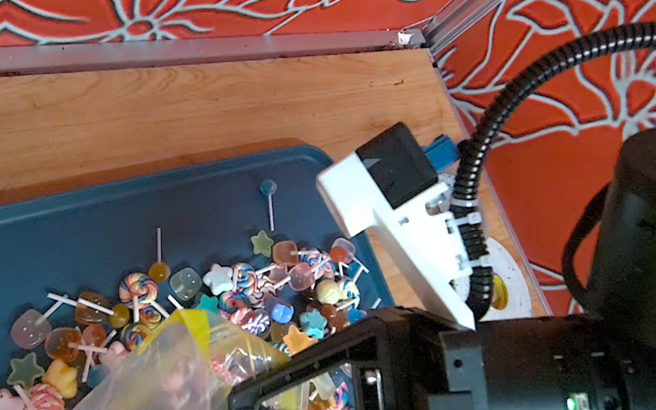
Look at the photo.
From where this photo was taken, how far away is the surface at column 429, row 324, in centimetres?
22.7 cm
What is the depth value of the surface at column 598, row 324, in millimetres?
231 mm
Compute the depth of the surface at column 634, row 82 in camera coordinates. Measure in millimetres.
626 mm
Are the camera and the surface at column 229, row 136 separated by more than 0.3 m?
yes
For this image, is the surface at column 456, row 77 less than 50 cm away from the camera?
no
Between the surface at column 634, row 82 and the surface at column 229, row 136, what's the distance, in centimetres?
46.8 cm
